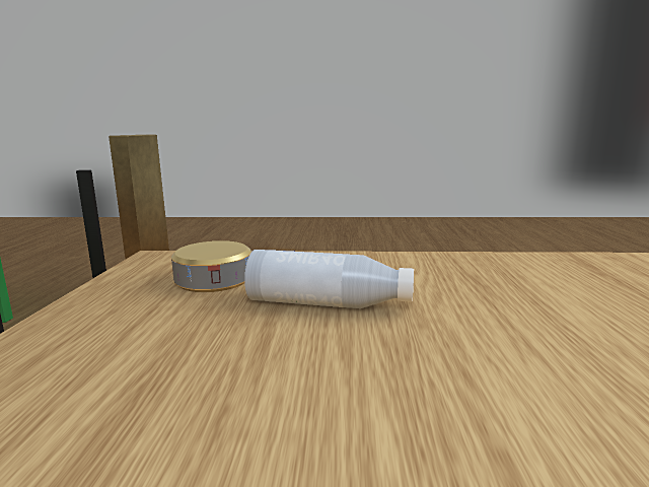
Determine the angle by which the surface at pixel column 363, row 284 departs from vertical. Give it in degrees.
Approx. 13 deg.
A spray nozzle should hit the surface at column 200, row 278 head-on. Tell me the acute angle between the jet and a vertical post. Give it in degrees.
Approx. 90 deg.
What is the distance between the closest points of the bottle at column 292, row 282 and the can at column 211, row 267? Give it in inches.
Approx. 1.0 in.
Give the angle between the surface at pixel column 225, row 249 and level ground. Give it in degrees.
Approx. 0 deg.
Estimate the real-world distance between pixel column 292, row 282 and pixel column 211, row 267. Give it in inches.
Approx. 3.9 in.
